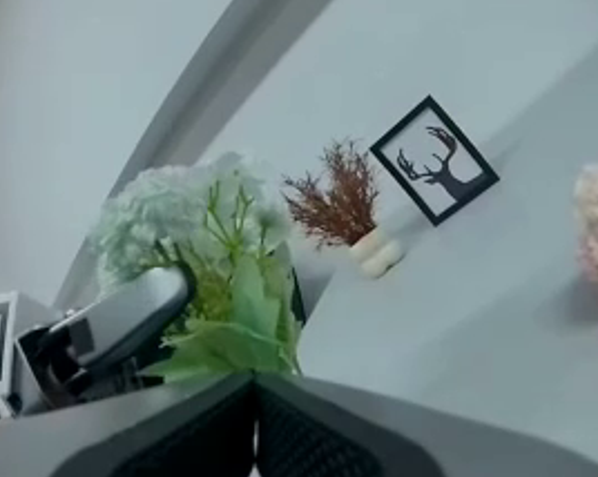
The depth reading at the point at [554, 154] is 46.0cm.
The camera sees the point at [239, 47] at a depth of 94.6cm.
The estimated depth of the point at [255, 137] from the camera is 104.9cm.
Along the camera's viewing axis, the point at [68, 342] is 17.6cm out.
